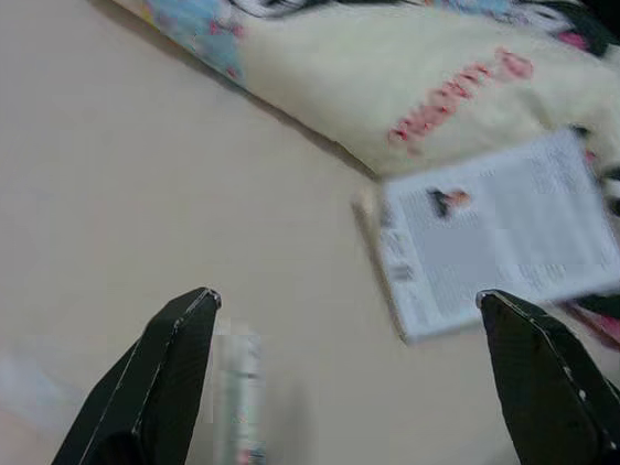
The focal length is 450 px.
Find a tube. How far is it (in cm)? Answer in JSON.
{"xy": [243, 424], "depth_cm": 32.8}
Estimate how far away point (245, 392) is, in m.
0.339
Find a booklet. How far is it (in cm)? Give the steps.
Location: (495, 248)
Opposite edges: (382, 270), (602, 206)
Span in pixels = sqrt((602 - 382)^2 + (270 - 206)^2) = 229 px
True span: about 20.0 cm
Distance = focal length * true span / span in pixels = 450 * 20.0 / 229 = 39.3 cm
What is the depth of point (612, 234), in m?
0.384
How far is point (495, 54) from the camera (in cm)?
42.2
